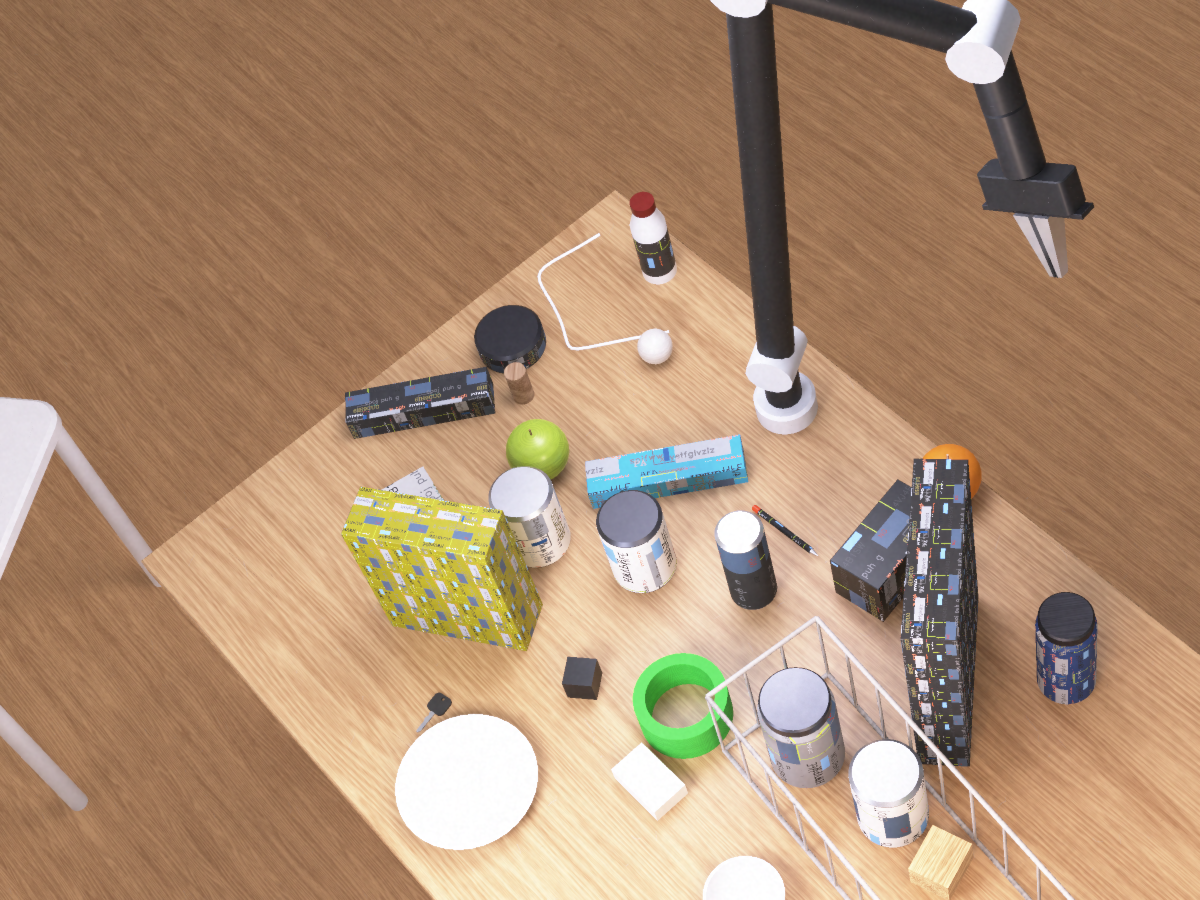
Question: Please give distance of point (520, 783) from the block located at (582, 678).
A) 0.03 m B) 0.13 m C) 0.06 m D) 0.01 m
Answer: B) 0.13 m

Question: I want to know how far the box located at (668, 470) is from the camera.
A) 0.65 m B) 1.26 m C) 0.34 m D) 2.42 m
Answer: D) 2.42 m

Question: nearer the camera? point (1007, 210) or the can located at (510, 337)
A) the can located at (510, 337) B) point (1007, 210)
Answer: B) point (1007, 210)

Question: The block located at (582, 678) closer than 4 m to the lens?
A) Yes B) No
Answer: A) Yes

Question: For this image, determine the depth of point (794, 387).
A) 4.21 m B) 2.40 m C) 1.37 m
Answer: B) 2.40 m

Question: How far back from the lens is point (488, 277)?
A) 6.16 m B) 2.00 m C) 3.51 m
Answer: C) 3.51 m

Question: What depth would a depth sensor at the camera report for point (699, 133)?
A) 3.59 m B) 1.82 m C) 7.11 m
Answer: A) 3.59 m

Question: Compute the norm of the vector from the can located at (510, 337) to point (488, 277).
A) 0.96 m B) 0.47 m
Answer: A) 0.96 m

